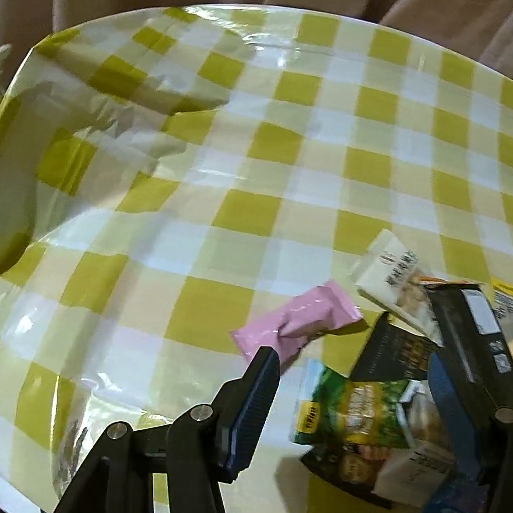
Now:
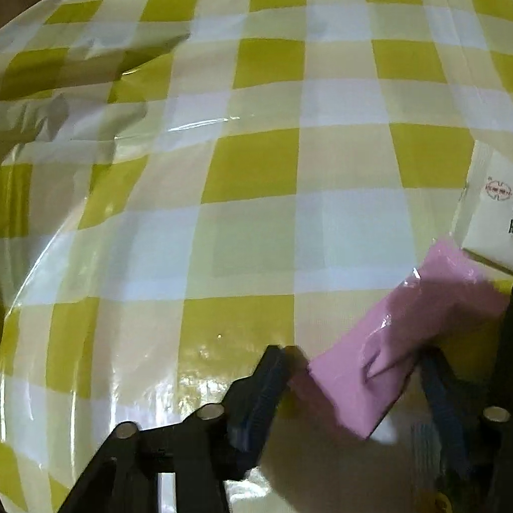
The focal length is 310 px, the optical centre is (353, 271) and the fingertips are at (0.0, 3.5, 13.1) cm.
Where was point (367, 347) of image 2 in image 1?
[282, 319]
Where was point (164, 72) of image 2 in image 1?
[204, 125]
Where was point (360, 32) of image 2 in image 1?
[342, 138]
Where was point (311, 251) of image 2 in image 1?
[269, 270]
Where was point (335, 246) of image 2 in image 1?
[283, 270]
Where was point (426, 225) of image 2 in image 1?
[340, 272]
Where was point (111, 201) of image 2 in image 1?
[146, 202]
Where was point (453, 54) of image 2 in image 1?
[401, 168]
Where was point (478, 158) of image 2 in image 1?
[381, 239]
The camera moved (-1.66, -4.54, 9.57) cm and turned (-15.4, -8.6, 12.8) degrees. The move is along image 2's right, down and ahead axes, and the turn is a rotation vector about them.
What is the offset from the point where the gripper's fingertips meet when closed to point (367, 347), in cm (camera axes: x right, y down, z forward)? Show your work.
Match in image 1: (282, 319)
Lens distortion: small
Without the rotation = (282, 319) rotated by (15.4, 8.6, -12.8) degrees = (333, 245)
Parallax in y = 245 - 347 = -102 px
Pixels from centre = 245 - 271 = -26 px
Depth = (focal length * move down - pixels from centre * move ahead) / parallax = (310 * (-4.54) - (-26) * 9.57) / (-102) = (-1407.4 - (-248.82)) / (-102) = -1158.58 / (-102) = 11.4 cm
Right of the camera = (x - centre x) * depth / focal length = (367 - 353) * 11.4 / 310 = 0.5 cm
Down from the camera = (y - centre y) * depth / focal length = (347 - 271) * 11.4 / 310 = 2.8 cm
Offset = (right, down, depth) - fingertips = (0.5, 2.8, 11.4) - (0.0, 3.5, 13.1) = (0.5, -0.7, -1.7) cm
Would the fingertips close on that exact spot? maybe
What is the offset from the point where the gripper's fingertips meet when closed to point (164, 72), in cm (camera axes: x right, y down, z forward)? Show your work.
Match in image 1: (204, 125)
Lens distortion: too large to triangulate
Estimated depth: about 18.2 cm
Right of the camera: about -15.8 cm
Down from the camera: about -16.6 cm
Offset = (right, down, depth) - fingertips = (-15.8, -16.6, 18.2) - (0.0, 3.5, 13.1) = (-15.8, -20.1, 5.1) cm
Would the fingertips close on that exact spot? no
